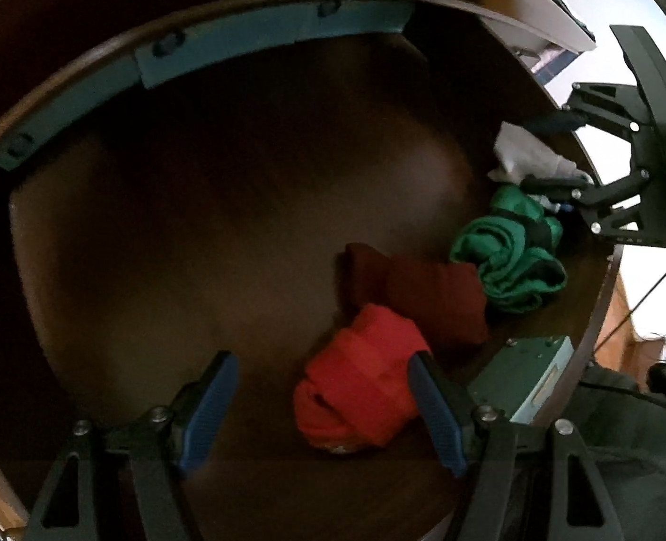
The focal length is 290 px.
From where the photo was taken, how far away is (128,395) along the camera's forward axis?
111mm

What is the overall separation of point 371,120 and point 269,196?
94 millimetres

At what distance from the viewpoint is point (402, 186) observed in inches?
7.04

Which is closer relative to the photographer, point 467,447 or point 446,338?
point 467,447

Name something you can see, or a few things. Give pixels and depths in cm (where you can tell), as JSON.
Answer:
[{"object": "dark band", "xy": [538, 232]}, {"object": "open dark brown wooden drawer", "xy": [245, 184], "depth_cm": 15.0}]

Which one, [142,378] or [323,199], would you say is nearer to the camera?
[142,378]

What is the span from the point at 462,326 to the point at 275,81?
0.196 m

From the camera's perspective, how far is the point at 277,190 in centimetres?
15.5

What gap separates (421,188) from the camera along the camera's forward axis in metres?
0.183

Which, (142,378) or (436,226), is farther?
(436,226)

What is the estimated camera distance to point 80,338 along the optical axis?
10.8 cm

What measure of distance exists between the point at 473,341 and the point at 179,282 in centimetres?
15.6

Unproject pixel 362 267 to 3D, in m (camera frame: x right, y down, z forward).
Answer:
(0.015, -0.001, 0.145)

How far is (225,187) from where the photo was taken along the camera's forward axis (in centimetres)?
14.7

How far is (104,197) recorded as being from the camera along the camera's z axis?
125 mm

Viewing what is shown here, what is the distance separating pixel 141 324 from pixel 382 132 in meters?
0.191

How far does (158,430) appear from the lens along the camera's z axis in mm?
61

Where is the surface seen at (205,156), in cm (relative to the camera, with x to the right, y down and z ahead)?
(-7.3, -6.7, 14.6)
